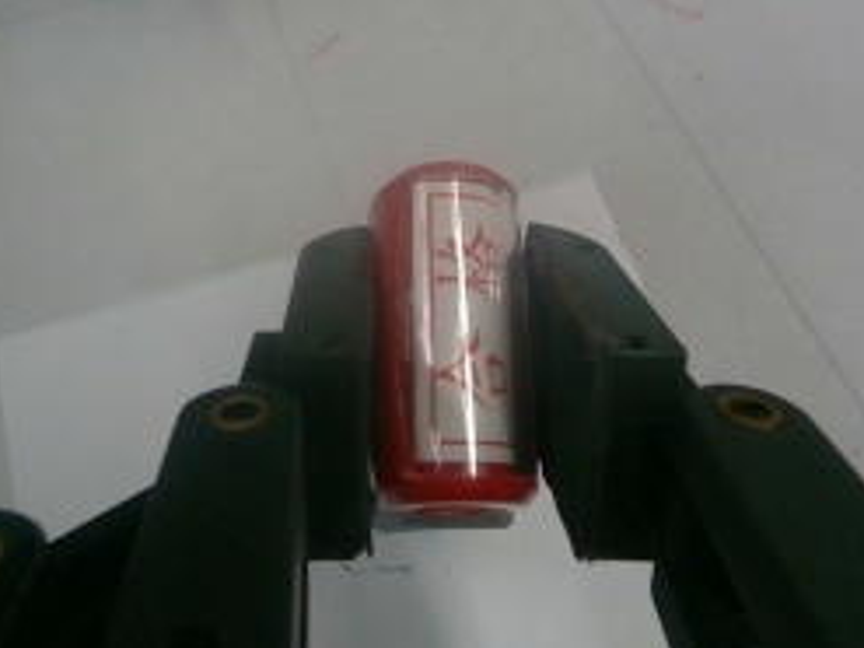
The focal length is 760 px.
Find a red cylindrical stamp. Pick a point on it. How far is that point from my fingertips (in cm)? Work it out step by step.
Where the fingertips would meet: pixel (440, 292), depth: about 11.2 cm
Red cylindrical stamp: pixel (456, 446), depth: about 8.2 cm
Ahead = object depth - fingertip depth = 8.2 - 11.2 = -3.0 cm
Right of the fingertips: about -0.1 cm
Down from the fingertips: about 1.5 cm
Distance = sqrt(ahead^2 + right^2 + down^2) = sqrt((-3.0)^2 + (-0.1)^2 + 1.5^2) = 3.4 cm
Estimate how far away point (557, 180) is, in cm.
19.3
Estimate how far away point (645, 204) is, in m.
0.189
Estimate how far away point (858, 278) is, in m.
0.180
